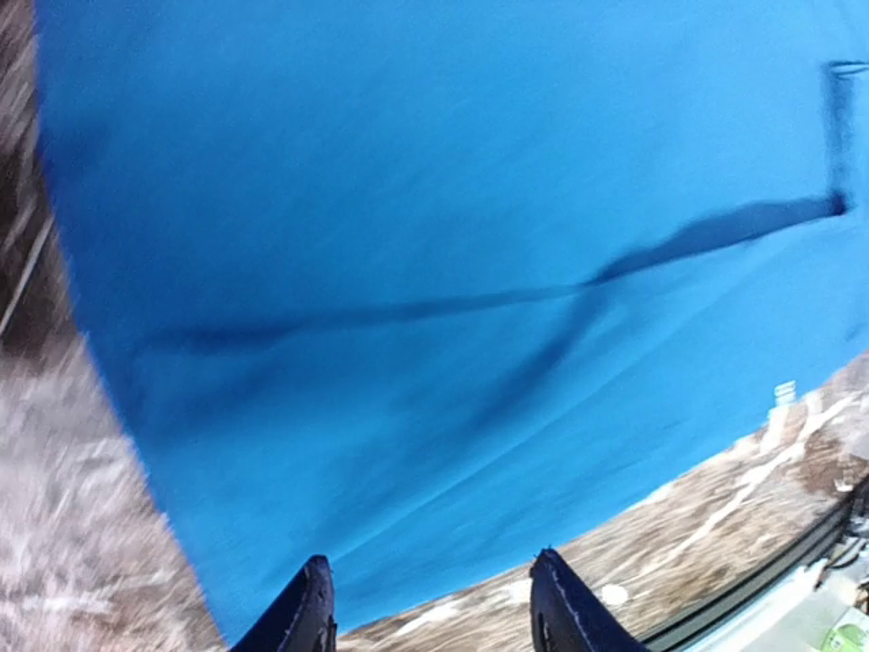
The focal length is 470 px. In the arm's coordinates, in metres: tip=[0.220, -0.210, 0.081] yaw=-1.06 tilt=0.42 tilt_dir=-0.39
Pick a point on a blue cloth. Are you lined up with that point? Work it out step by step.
Blue cloth: at (436, 275)
Going straight down, the gripper lands at: (367, 457)
Gap right in the picture ≈ 0.026 m
Gap up in the picture ≈ 0.060 m
Picture right, in the arm's axes = (cos(yaw), sin(yaw)) = (cos(-1.06), sin(-1.06)) = (0.489, -0.872)
Picture up, in the arm's axes = (-sin(yaw), cos(yaw)) = (0.872, 0.489)
Move = gap right × picture right + gap up × picture up = 0.026 × (0.489, -0.872) + 0.060 × (0.872, 0.489) = (0.065, 0.007) m
Target = tip + move = (0.220, -0.210) + (0.065, 0.007) = (0.285, -0.203) m
Length of the move = √(0.065² + 0.007²) = 0.065 m
Lined up (within 0.02 m)? 0.065 ≥ 0.02, so no
